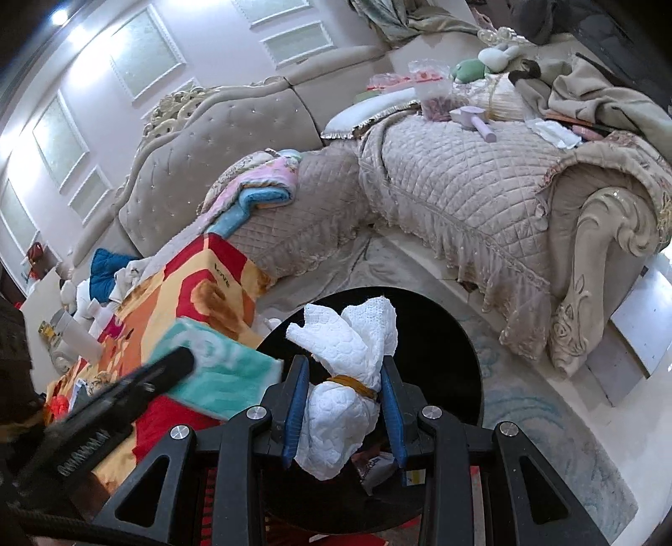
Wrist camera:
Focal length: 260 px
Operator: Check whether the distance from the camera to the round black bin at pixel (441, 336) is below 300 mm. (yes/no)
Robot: Yes
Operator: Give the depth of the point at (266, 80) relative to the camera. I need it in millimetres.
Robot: 1211 mm
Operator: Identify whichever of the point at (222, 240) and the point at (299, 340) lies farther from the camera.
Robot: The point at (222, 240)
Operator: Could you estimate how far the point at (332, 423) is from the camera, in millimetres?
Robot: 90 mm
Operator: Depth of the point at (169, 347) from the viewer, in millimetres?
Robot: 137 mm
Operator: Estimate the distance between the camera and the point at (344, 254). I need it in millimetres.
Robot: 1147 mm
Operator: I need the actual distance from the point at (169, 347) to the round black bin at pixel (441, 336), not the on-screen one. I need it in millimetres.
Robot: 189 mm
